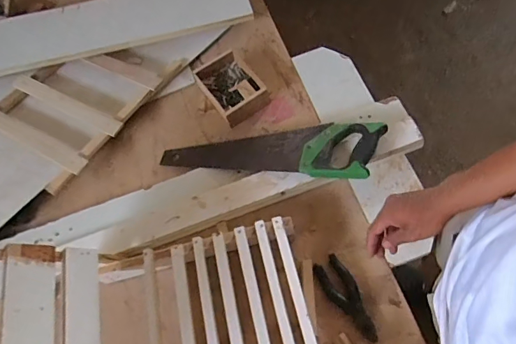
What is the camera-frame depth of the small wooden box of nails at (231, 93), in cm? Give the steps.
Edges: (212, 60), (253, 114)
True span across the line of sight ≈ 14.6 cm
Span in pixels = √((253 - 212)² + (114 - 60)²) = 68 px
Focal length ≈ 420 px
Distance from the camera = focal length · true span / span in pixels = 420 · 14.6 / 68 = 90.2 cm
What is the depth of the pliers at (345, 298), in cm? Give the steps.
Edges: (321, 264), (371, 343)
True span across the line of sight ≈ 15.3 cm
Span in pixels = √((371 - 321)² + (343 - 264)²) = 93 px
Distance from the camera = focal length · true span / span in pixels = 420 · 15.3 / 93 = 69.1 cm
